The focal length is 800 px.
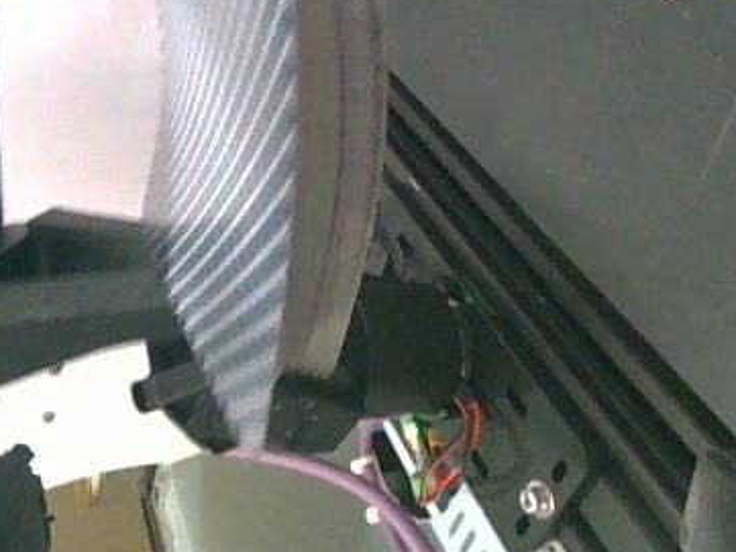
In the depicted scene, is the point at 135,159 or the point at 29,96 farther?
the point at 135,159

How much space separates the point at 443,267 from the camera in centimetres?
39.0

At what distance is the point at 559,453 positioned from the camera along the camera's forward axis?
325 millimetres

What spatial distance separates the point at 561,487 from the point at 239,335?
0.858 ft

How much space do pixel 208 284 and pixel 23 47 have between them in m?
0.495

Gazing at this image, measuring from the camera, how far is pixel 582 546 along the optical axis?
328mm

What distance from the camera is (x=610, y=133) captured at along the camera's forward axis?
12.43 inches

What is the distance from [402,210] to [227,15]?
332 mm

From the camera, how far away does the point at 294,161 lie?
0.081m

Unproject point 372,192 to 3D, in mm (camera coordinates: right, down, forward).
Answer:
(0, -10, 91)

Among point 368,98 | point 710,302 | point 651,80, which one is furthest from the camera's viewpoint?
point 651,80

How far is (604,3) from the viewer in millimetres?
317

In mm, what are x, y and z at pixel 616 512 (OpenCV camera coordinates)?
(95, 90, 315)

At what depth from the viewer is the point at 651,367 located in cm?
30.1

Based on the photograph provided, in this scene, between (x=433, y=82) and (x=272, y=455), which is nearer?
(x=272, y=455)

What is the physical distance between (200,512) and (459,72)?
0.494 m

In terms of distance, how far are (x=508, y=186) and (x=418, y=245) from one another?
61 millimetres

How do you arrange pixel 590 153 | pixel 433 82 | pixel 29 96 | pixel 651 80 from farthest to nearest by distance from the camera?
1. pixel 29 96
2. pixel 433 82
3. pixel 590 153
4. pixel 651 80

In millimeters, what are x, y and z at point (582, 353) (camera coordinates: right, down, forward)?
(86, 31, 328)

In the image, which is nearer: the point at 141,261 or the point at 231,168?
the point at 231,168

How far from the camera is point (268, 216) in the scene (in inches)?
3.36

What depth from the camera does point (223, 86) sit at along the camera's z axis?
9.7cm

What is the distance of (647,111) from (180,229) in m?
0.231
